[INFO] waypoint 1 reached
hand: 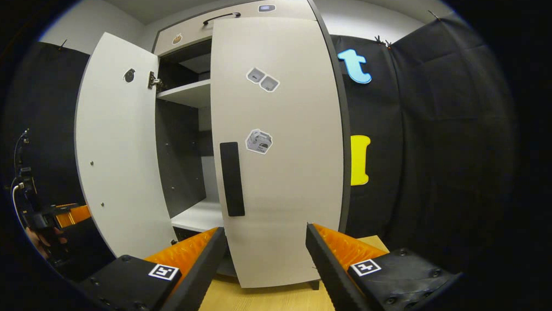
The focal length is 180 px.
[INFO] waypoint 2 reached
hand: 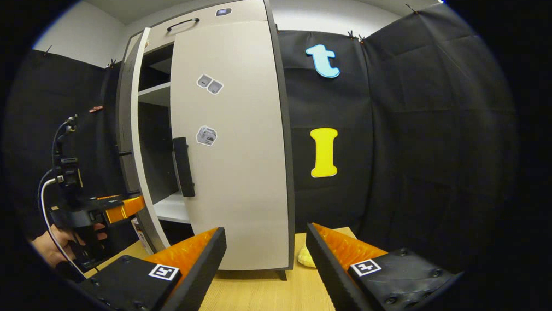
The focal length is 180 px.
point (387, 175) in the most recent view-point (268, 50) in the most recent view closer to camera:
point (268, 50) in the most recent view
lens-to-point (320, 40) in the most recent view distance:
95.5 cm
